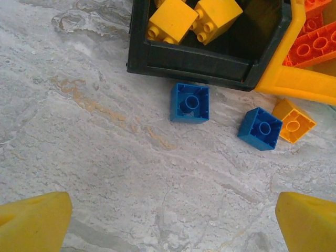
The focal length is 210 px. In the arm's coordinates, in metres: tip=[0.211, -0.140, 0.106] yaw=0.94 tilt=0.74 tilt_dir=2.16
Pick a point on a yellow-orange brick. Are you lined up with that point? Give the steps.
Yellow-orange brick: pixel (294, 122)
Where the gripper would land if lowered straight down: (142, 190)
Gap right in the picture ≈ 0.156 m
Gap up in the picture ≈ 0.066 m
Picture right, in the arm's axes = (cos(yaw), sin(yaw)) = (cos(0.94), sin(0.94)) = (0.590, 0.808)
Picture up, in the arm's axes = (-sin(yaw), cos(yaw)) = (-0.808, 0.590)
Move = gap right · picture right + gap up · picture up = 0.156 · (0.590, 0.808) + 0.066 · (-0.808, 0.590) = (0.039, 0.165) m
Target = tip + move = (0.211, -0.140) + (0.039, 0.165) = (0.250, 0.025) m
Distance to move = √(0.039² + 0.165²) = 0.170 m
Lined up (within 0.02 m)? 0.170 ≥ 0.02, so no
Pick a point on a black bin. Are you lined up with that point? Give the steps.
Black bin: pixel (199, 60)
Where the gripper would land if lowered straight down: (142, 190)
Gap right in the picture ≈ 0.037 m
Gap up in the picture ≈ 0.105 m
Picture right, in the arm's axes = (cos(yaw), sin(yaw)) = (cos(0.94), sin(0.94)) = (0.590, 0.808)
Picture up, in the arm's axes = (-sin(yaw), cos(yaw)) = (-0.808, 0.590)
Move = gap right · picture right + gap up · picture up = 0.037 · (0.590, 0.808) + 0.105 · (-0.808, 0.590) = (-0.063, 0.092) m
Target = tip + move = (0.211, -0.140) + (-0.063, 0.092) = (0.148, -0.048) m
Distance to move = √((-0.063)² + 0.092²) = 0.112 m
Lined up (within 0.02 m)? 0.112 ≥ 0.02, so no
